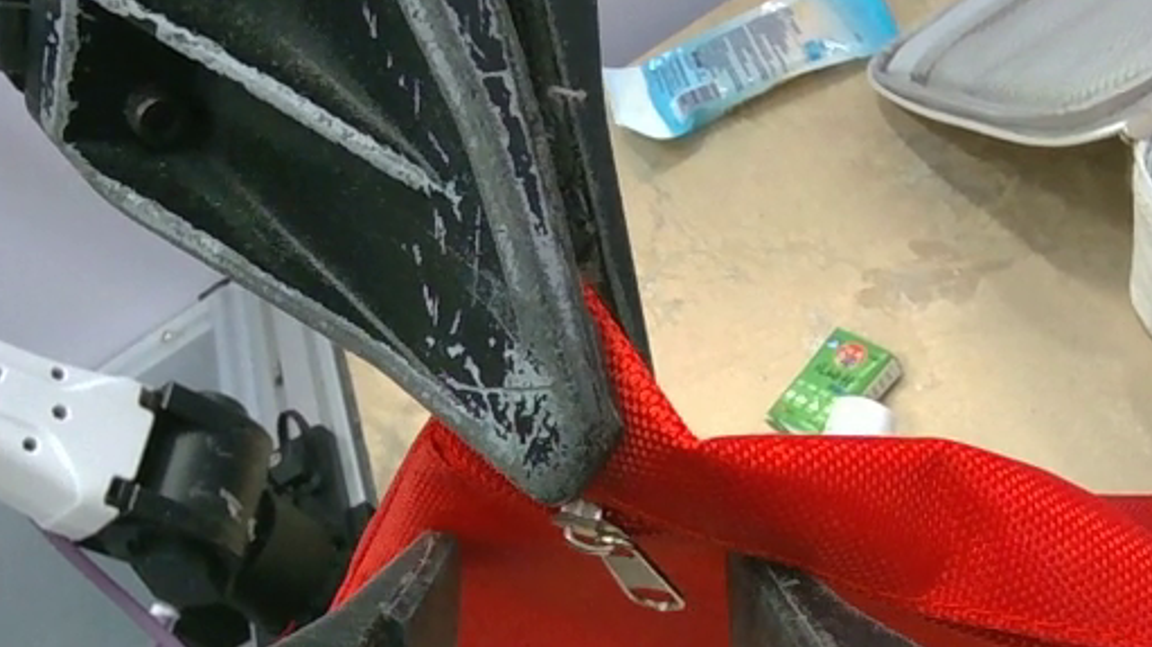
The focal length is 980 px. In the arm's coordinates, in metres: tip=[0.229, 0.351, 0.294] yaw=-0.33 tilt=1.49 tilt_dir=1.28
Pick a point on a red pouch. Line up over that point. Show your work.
Red pouch: at (1137, 609)
Going straight down, the gripper lands at: (591, 546)
Gap right in the picture ≈ 0.070 m
Gap up in the picture ≈ -0.022 m
Picture right, in the arm's axes = (cos(yaw), sin(yaw)) = (cos(-0.33), sin(-0.33)) = (0.946, -0.324)
Picture up, in the arm's axes = (-sin(yaw), cos(yaw)) = (0.324, 0.946)
Move = gap right × picture right + gap up × picture up = 0.070 × (0.946, -0.324) + (-0.022) × (0.324, 0.946) = (0.059, -0.043) m
Goal = tip + move = (0.229, 0.351) + (0.059, -0.043) = (0.288, 0.308) m
Length of the move = √(0.059² + (-0.043)²) = 0.073 m
Lined up before moving (within 0.02 m)? 0.073 ≥ 0.02, so no
